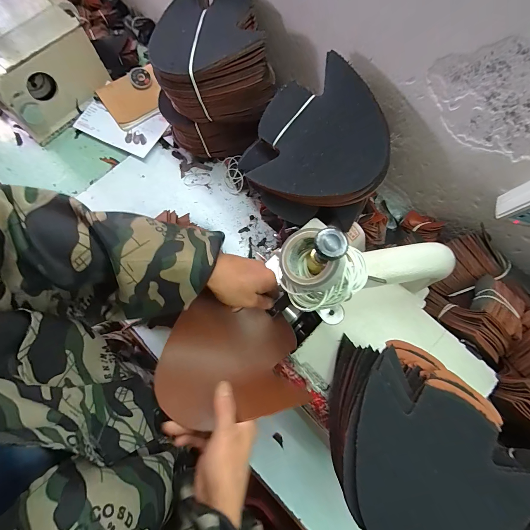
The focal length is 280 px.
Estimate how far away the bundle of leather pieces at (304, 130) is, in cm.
41.7
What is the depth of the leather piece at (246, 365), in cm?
35.4
